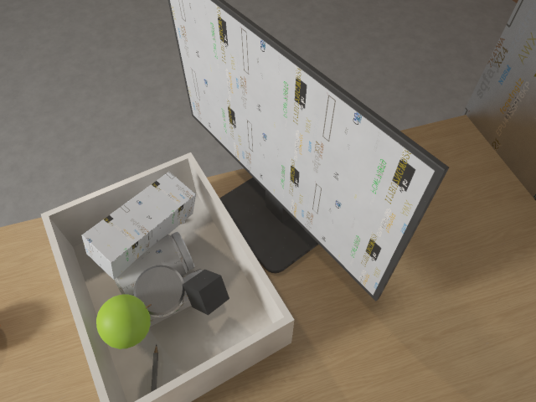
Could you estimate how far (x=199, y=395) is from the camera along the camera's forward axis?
0.716 metres

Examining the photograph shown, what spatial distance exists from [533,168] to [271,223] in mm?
576

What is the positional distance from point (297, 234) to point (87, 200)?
16.31 inches

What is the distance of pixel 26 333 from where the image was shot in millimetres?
783

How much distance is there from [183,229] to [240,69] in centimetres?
38.1

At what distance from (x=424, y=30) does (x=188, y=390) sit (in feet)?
8.916

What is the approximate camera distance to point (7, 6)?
2918 mm

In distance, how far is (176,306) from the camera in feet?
2.372

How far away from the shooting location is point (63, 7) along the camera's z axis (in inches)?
114.24

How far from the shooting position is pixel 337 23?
2.779 metres

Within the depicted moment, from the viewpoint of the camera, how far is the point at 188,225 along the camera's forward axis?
0.909m

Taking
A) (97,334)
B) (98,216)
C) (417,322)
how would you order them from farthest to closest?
(98,216), (417,322), (97,334)

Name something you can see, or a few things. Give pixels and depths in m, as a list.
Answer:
- box [139, 224]: 0.735 m
- pencil [155, 369]: 0.735 m

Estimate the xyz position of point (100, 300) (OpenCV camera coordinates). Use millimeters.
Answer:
(-319, 189, 816)

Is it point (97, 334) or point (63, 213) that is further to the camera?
point (63, 213)

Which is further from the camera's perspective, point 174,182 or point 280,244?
point 280,244

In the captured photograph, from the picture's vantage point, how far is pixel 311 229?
0.774 m

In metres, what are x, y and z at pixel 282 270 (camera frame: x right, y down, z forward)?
(0.029, 0.136, 0.844)
